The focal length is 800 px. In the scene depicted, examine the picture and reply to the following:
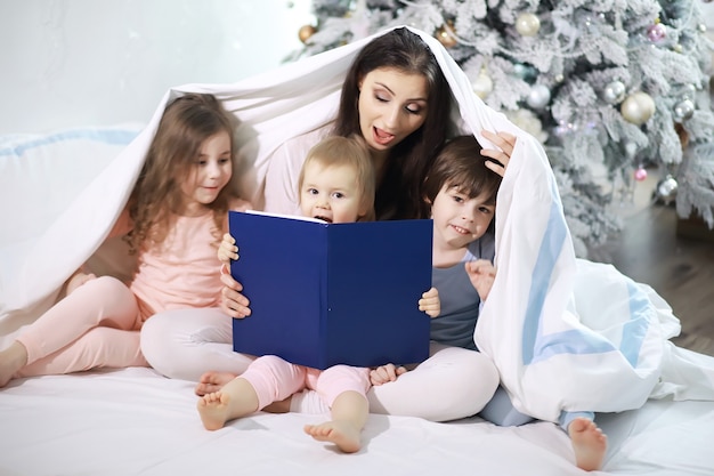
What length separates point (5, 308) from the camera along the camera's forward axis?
1588 millimetres

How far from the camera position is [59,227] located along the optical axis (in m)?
1.63

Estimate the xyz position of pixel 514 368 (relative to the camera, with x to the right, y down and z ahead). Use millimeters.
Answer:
(263, 216, 1331)

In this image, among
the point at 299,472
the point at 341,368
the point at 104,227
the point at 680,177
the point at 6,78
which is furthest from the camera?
the point at 680,177

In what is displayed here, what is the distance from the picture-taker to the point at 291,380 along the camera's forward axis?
1368 millimetres

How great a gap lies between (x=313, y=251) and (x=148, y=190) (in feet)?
1.72

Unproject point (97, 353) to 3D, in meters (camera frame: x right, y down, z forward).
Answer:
(-0.48, 0.21, 1.49)

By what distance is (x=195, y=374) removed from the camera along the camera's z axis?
1.45 m

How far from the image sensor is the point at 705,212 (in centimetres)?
257

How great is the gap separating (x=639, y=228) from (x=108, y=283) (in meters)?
2.33

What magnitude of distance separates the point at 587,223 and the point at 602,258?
34cm

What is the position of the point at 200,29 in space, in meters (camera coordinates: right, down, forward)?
(-0.54, -0.72, 2.76)

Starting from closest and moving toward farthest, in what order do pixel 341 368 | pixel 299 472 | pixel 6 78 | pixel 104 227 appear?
pixel 299 472 → pixel 341 368 → pixel 104 227 → pixel 6 78

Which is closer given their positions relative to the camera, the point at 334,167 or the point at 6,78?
the point at 334,167

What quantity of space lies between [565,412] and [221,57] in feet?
6.59

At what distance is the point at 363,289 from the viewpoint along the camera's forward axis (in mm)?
1323

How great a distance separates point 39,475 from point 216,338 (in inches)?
17.7

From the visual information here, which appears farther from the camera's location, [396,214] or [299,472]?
[396,214]

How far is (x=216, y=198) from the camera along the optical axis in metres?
1.69

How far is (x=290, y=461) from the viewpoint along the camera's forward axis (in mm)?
1151

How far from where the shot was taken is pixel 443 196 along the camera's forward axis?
1.52 metres

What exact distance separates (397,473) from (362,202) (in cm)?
53

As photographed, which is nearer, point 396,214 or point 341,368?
point 341,368
